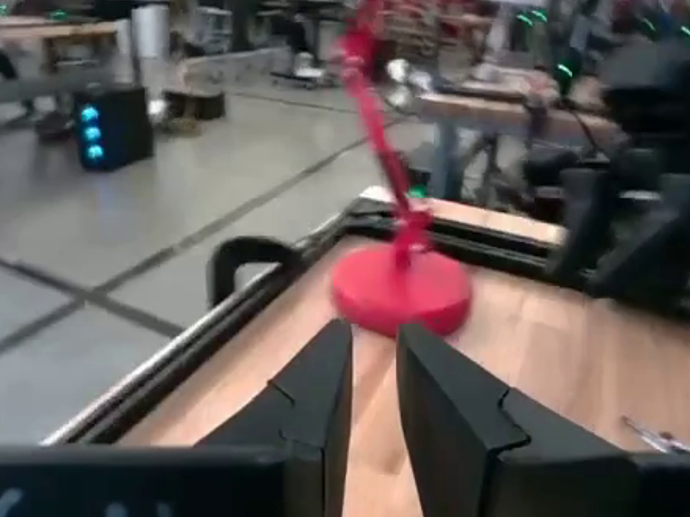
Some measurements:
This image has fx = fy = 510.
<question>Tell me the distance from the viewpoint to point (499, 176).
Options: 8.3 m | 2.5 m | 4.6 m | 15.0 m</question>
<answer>2.5 m</answer>
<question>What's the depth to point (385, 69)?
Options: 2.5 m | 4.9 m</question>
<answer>4.9 m</answer>
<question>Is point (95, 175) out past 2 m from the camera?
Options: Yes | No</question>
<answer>Yes</answer>
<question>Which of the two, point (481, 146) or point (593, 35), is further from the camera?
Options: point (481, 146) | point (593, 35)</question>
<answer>point (481, 146)</answer>
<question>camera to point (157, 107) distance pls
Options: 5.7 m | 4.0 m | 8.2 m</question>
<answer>4.0 m</answer>
